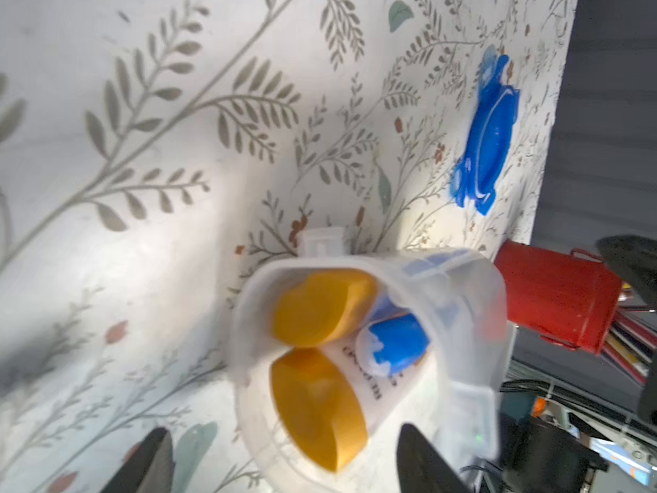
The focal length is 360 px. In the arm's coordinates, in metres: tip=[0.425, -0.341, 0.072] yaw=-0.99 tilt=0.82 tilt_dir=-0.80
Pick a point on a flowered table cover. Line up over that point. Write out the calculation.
Flowered table cover: pixel (76, 111)
Going straight down, the gripper lands at: (183, 362)
Gap right in the picture ≈ -0.023 m
Gap up in the picture ≈ 0.078 m
Picture right, in the arm's axes = (cos(yaw), sin(yaw)) = (cos(-0.99), sin(-0.99)) = (0.549, -0.836)
Picture up, in the arm's axes = (-sin(yaw), cos(yaw)) = (0.836, 0.549)
Move = gap right * picture right + gap up * picture up = -0.023 * (0.549, -0.836) + 0.078 * (0.836, 0.549) = (0.053, 0.062) m
Target = tip + move = (0.425, -0.341) + (0.053, 0.062) = (0.478, -0.279) m
Distance to move = sqrt(0.053^2 + 0.062^2) = 0.082 m
Lined up already (within 0.02 m)? 0.082 >= 0.02, so no
